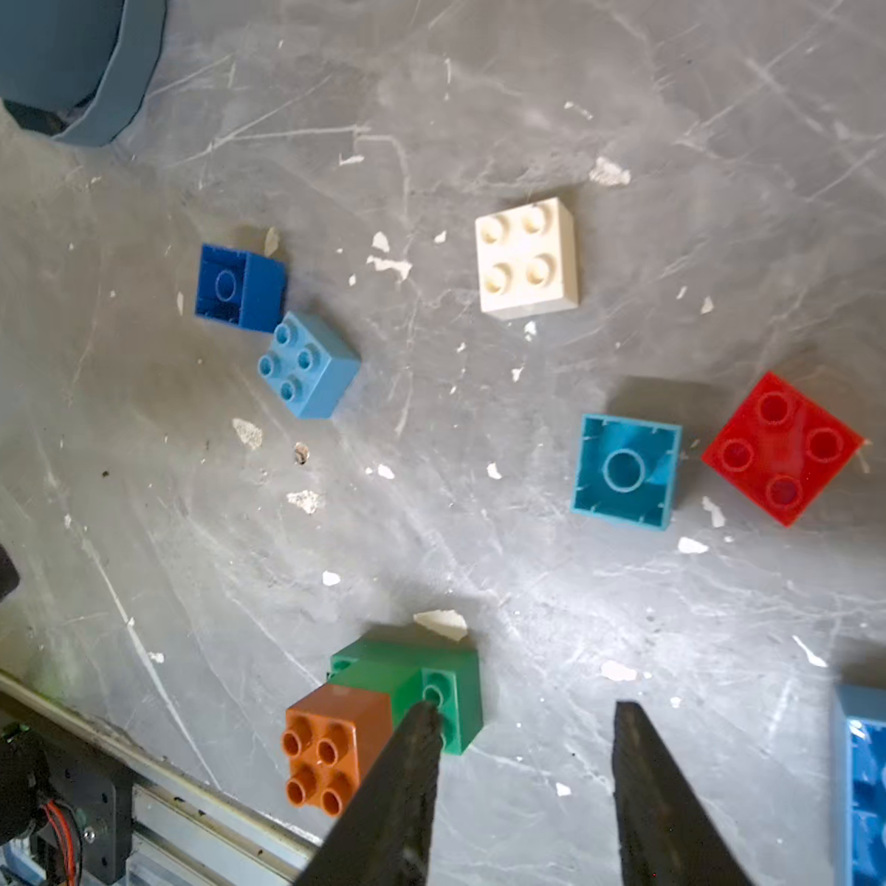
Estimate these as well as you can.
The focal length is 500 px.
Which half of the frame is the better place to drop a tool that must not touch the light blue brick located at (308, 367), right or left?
right
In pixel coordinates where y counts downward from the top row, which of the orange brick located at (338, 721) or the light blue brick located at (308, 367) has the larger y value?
the orange brick
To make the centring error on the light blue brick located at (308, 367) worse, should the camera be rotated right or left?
right
